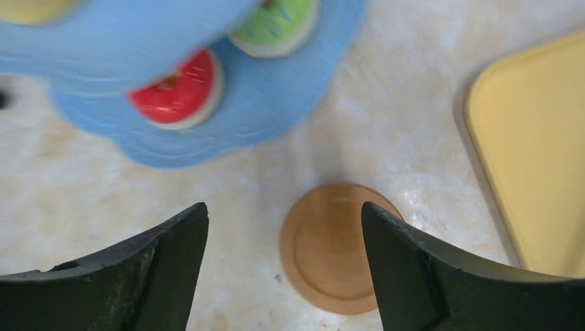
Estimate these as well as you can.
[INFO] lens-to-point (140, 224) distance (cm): 23.6
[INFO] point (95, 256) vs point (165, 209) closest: point (95, 256)
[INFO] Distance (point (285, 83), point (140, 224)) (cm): 15.9
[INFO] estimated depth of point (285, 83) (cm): 21.7
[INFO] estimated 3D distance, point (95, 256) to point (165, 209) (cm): 15.9
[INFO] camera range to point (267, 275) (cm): 21.9
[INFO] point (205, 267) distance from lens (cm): 22.6
